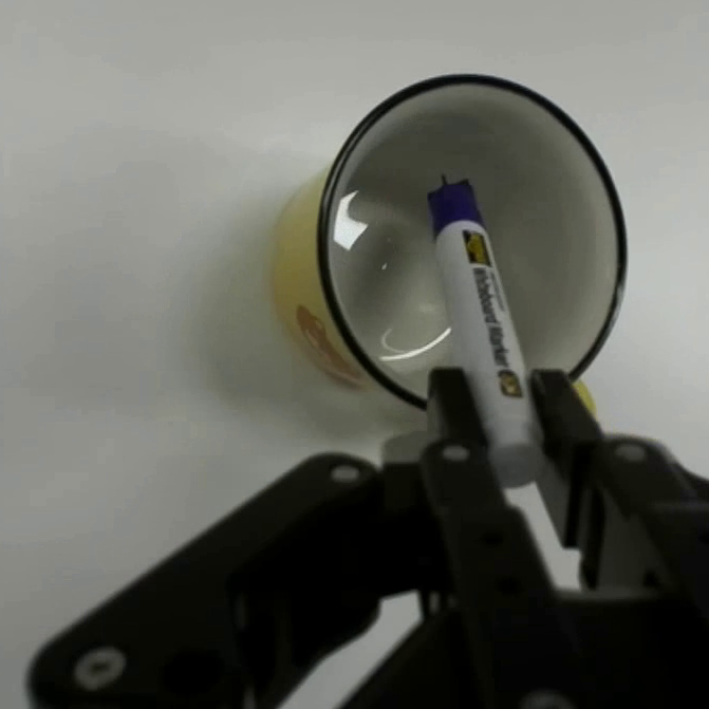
Prompt: Vertically in the image, from the marker at (488, 356) to the mug at (465, 126): up or down?
Response: up

Prompt: Is the width of the marker at (488, 356) smaller than 3.4 cm? (Y/N)
Response: Y

